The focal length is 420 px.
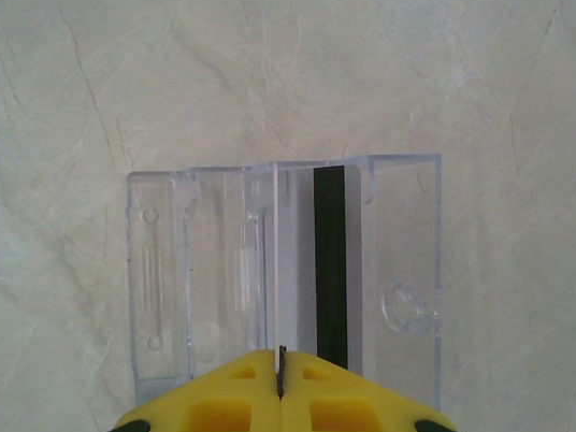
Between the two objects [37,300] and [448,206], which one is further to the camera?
[448,206]

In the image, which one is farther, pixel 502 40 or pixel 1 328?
pixel 502 40

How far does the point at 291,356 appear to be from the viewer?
0.086 m

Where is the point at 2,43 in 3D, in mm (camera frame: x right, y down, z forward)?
(-126, -76, 181)

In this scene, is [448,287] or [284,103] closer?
[284,103]

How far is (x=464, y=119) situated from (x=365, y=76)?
6.5cm

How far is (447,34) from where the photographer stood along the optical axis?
9.38 inches

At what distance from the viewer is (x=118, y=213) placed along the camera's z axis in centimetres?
19.6

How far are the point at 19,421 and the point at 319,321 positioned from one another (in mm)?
154

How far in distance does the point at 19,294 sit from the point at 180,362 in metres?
0.080

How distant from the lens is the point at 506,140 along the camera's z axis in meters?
0.251

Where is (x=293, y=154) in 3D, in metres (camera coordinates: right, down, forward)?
(0.003, -0.032, 0.217)

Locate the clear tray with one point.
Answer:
[161, 281]

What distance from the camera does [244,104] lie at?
0.688 ft

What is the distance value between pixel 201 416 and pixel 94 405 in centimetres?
15.9

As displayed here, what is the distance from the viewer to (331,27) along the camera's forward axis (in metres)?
0.220

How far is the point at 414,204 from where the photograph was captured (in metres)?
0.237

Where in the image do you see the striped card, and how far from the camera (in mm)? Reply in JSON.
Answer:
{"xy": [330, 270], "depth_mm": 135}

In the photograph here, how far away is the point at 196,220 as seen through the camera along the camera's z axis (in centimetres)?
20.5
